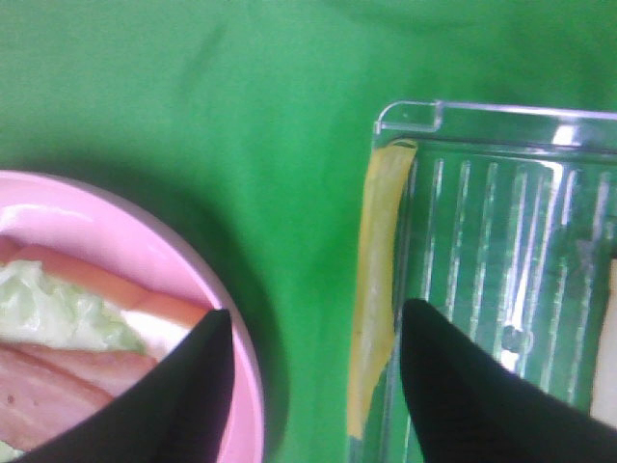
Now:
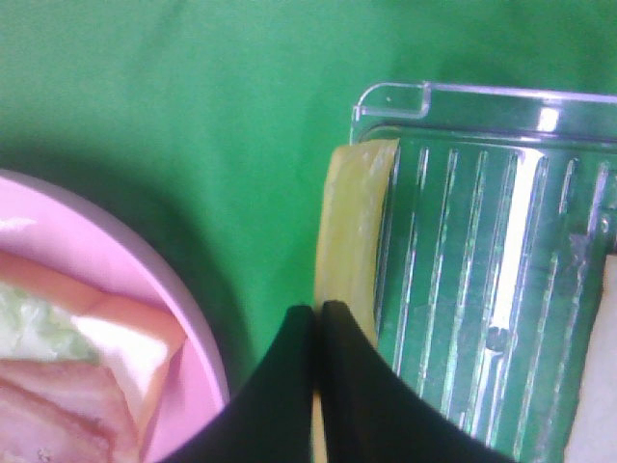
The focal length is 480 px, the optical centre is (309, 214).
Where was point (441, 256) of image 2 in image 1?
[456, 259]
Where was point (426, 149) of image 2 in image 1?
[440, 161]
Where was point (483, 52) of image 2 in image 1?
[492, 73]
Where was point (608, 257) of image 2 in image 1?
[613, 261]
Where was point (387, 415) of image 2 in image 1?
on the gripper
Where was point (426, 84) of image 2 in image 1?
[439, 102]
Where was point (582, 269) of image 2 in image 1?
[590, 273]
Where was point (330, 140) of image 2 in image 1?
[352, 152]
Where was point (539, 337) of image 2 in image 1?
[552, 337]
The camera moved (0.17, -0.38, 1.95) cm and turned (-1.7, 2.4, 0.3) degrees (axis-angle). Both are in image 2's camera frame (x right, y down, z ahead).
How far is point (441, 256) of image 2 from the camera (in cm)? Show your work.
Same point in image 1: (456, 259)
Lens distortion: small
Without the rotation = (456, 259) rotated by (1.7, -2.4, -0.3) degrees = (434, 244)
Disparity in y = 244 − 256 = -12 px
Pixels from centre = 244 − 214 = 30 px
Depth = (focal length × move down − pixels from centre × move ahead) ÷ disparity = (480 × (-0.38) − 30 × 1.95) ÷ (-12) = (-182.4 − 58.5) ÷ (-12) = -240.9 ÷ (-12) = 20.1 cm
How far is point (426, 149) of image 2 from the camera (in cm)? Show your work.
Same point in image 1: (440, 161)
Lens distortion: small
Without the rotation = (440, 161) rotated by (1.7, -2.4, -0.3) degrees = (419, 147)
Disparity in x = 419 − 426 = -7 px, too small to triangulate
Depth ≈ 19.2 cm
